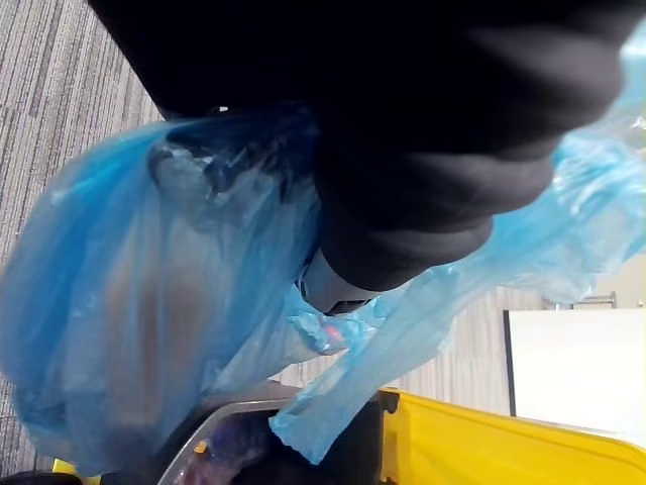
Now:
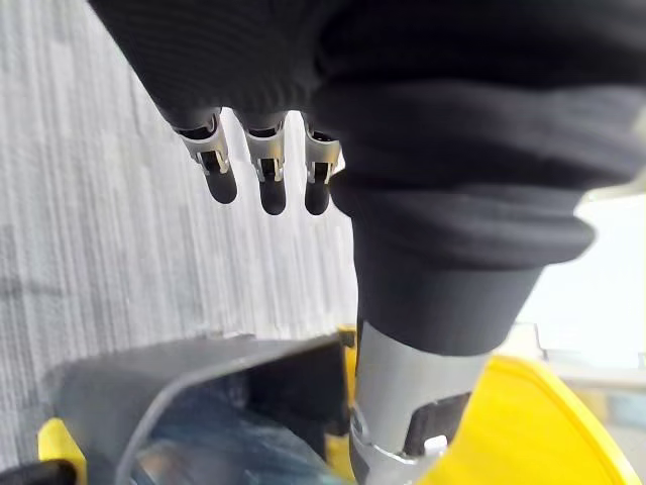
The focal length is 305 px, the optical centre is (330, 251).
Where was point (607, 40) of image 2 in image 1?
on the gripper
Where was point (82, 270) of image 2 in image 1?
hidden
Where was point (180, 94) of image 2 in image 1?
on the gripper
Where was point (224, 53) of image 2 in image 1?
on the gripper
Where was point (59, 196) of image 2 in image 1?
hidden
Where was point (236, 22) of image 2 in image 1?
on the gripper
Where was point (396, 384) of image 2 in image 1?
moved
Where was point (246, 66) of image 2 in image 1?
on the gripper
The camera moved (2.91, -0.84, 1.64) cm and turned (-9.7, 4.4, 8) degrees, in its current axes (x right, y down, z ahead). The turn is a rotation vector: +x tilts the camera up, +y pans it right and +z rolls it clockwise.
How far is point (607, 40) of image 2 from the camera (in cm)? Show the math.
Same point in image 1: it moves with the camera, so can't triangulate
Depth by eye ≈ 3.9 cm
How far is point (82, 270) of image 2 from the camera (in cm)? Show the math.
Same point in image 1: hidden, so can't triangulate
Depth by eye ≈ 51.3 cm
